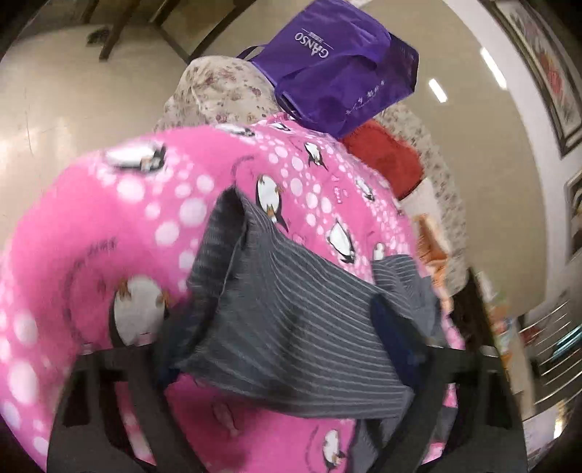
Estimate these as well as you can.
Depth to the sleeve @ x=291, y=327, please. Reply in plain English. The z-distance from the camera to the sleeve @ x=291, y=327 is 13.5 cm.
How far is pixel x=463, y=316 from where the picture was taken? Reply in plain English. As far as I can tell, pixel x=463, y=316 is 103.1 cm from the camera.
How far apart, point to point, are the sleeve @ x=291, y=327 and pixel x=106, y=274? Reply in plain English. The straight-line distance between the sleeve @ x=291, y=327 and pixel x=106, y=274 is 11.1 cm.
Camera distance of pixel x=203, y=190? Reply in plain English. The depth of pixel x=203, y=190 is 14.1 cm.
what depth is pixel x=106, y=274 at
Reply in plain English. The z-distance from the camera to pixel x=106, y=274 is 7.7 cm.
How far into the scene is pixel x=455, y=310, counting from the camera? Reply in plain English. Looking through the camera, pixel x=455, y=310 is about 111.0 cm away.
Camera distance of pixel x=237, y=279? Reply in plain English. Seen from the camera, pixel x=237, y=279 lies at a depth of 11.6 cm.
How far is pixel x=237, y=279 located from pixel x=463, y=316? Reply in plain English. The 3D distance between pixel x=237, y=279 and pixel x=463, y=316 comes to 153.9 cm.
